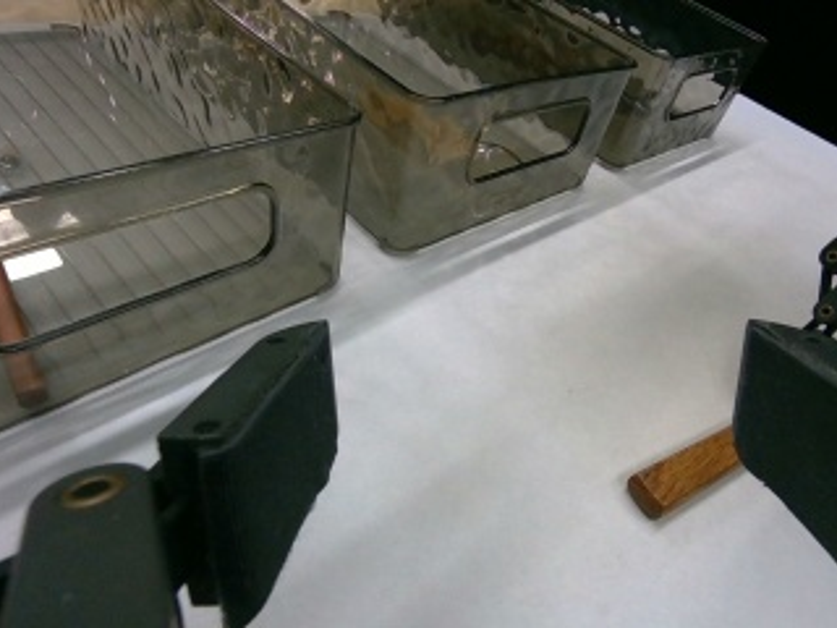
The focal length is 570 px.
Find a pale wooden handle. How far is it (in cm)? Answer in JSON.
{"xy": [678, 477], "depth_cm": 19.8}
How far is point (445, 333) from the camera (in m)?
0.233
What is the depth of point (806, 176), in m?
0.452
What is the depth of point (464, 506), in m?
0.181
